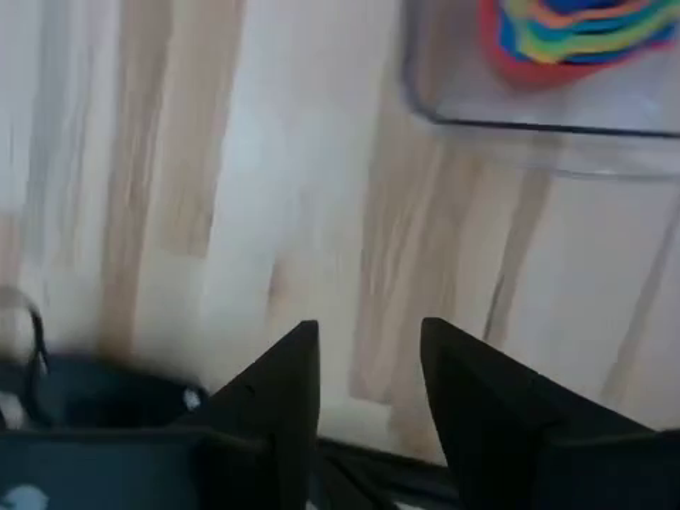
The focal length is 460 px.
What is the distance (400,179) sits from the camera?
275mm

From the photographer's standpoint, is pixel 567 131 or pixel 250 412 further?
pixel 567 131

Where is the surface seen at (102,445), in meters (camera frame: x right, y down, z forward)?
(-0.018, 0.015, 0.034)

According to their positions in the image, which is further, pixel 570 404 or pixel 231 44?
pixel 231 44

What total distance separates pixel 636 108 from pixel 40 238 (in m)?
0.38

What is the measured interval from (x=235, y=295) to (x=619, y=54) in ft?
0.78

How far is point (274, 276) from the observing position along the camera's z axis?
0.29 meters

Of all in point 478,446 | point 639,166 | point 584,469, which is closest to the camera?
point 584,469

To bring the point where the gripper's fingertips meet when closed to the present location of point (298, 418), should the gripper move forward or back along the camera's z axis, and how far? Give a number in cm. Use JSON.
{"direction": "back", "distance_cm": 3.8}

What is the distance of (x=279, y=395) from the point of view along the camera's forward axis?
6.7 centimetres

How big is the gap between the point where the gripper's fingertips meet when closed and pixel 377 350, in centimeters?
18.5

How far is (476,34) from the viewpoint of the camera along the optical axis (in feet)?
0.85

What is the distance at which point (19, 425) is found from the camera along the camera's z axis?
310 millimetres

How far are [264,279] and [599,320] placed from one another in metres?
0.20

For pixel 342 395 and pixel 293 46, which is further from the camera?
pixel 342 395

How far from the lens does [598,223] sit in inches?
10.50

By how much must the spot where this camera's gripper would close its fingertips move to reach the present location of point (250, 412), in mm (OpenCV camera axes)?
(-19, 1, -48)

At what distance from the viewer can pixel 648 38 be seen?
19.0cm

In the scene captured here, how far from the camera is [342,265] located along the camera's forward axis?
0.28m

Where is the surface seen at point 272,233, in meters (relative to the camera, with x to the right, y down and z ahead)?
(-0.042, -0.014, 0.287)

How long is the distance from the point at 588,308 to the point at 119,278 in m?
0.30

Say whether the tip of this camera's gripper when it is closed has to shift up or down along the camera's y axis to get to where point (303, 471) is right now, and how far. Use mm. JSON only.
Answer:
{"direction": "down", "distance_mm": 18}

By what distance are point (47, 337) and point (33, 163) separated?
0.393 feet

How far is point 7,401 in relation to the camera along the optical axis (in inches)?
12.19

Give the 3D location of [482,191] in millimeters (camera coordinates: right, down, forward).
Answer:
(83, -37, 271)

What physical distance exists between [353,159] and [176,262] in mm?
132

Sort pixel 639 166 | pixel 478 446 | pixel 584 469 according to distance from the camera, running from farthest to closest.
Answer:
pixel 639 166 → pixel 478 446 → pixel 584 469
